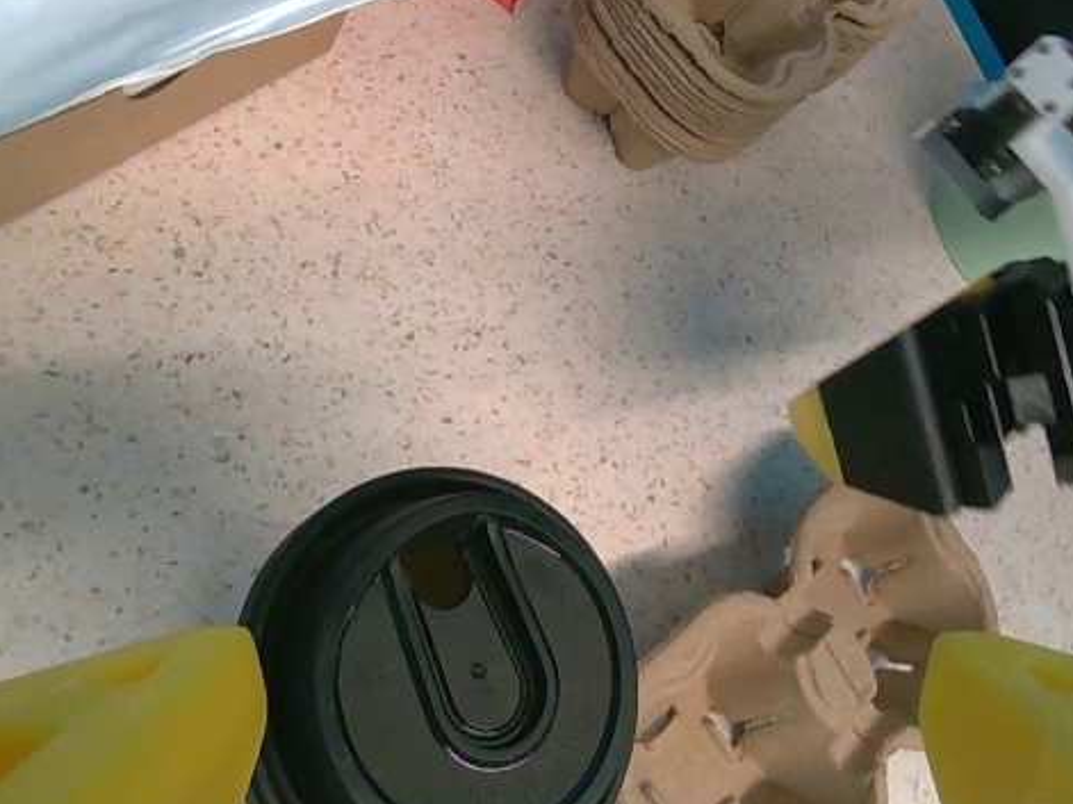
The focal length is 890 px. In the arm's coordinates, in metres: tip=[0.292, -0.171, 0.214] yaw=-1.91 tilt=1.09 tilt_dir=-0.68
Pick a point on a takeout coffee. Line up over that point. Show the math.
Takeout coffee: pixel (438, 704)
Going straight down, the gripper lands at: (340, 742)
Offset right in the image ≈ 0.018 m
Offset up in the image ≈ 0.007 m
Image right, in the arm's axes = (cos(yaw), sin(yaw)) = (cos(-1.91), sin(-1.91)) = (-0.333, -0.943)
Image up, in the arm's axes = (-sin(yaw), cos(yaw)) = (0.943, -0.333)
Move = offset right × image right + offset up × image up = 0.018 × (-0.333, -0.943) + 0.007 × (0.943, -0.333) = (0.001, -0.019) m
Goal = tip + move = (0.292, -0.171) + (0.001, -0.019) = (0.293, -0.190) m
Length of the move = √(0.001² + (-0.019)²) = 0.019 m
Already lined up (within 0.02 m)? 0.019 < 0.02, so yes
